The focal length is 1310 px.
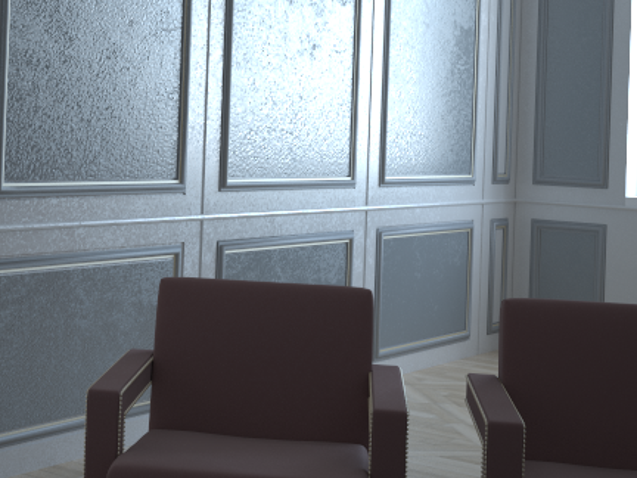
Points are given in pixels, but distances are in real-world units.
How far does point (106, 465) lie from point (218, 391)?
1.29 feet

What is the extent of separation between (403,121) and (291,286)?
8.23 ft

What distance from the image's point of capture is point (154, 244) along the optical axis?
3910 millimetres

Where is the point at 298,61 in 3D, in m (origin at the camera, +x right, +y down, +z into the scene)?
(-0.07, -0.61, 4.50)

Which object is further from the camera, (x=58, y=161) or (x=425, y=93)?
(x=425, y=93)

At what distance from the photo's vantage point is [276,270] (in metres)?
4.48

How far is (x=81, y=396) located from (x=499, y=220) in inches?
109

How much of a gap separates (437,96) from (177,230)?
1753 mm

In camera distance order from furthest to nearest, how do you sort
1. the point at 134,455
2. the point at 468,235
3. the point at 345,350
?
the point at 468,235, the point at 345,350, the point at 134,455

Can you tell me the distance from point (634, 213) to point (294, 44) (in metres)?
2.04

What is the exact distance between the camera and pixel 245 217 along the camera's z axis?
4.29 m

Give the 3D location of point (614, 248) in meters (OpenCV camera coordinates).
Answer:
(1.26, 0.03, 5.88)

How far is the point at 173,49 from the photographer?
390 centimetres

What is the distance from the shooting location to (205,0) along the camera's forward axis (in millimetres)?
4023

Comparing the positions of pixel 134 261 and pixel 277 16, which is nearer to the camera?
pixel 134 261

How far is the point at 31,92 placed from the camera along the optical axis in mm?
3403

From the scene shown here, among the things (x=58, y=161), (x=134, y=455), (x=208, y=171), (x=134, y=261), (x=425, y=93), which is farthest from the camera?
(x=425, y=93)

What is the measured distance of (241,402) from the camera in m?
2.71

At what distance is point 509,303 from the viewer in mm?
2701

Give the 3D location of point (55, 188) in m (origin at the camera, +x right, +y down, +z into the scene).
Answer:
(-0.71, -0.13, 3.49)

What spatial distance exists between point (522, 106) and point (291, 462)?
393 cm

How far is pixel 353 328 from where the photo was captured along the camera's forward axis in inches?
107

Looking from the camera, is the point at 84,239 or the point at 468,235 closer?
the point at 84,239
